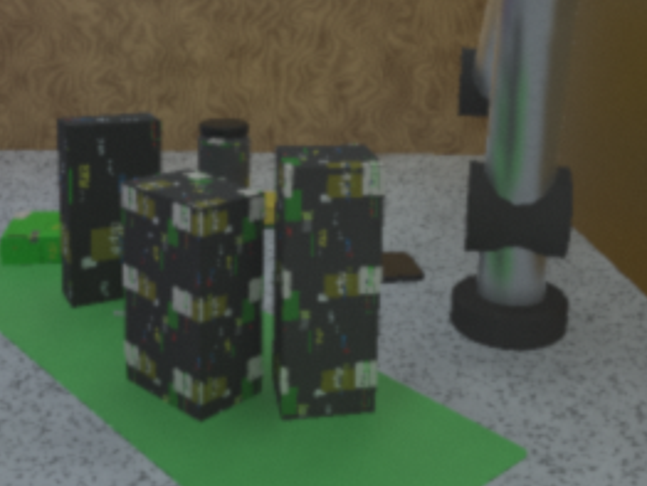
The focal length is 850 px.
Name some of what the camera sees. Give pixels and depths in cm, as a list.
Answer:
- box (30, 240): 94.5 cm

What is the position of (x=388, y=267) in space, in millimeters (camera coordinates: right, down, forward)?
(72, 26, 945)

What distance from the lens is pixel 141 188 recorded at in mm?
651

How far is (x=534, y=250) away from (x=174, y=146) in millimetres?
829

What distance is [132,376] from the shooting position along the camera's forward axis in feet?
2.346

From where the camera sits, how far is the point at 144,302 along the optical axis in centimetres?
68.0

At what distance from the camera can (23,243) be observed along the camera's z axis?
944mm

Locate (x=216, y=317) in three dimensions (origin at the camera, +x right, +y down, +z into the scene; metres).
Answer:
(-0.078, 0.052, 0.646)

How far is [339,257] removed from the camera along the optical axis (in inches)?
24.74

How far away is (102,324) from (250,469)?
10.69 inches

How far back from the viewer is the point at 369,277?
63.8cm

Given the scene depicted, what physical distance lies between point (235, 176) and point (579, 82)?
23.84 inches

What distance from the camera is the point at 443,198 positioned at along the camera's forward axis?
122.8cm

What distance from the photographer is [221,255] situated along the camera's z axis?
24.91 inches

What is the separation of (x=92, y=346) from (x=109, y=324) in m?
0.045
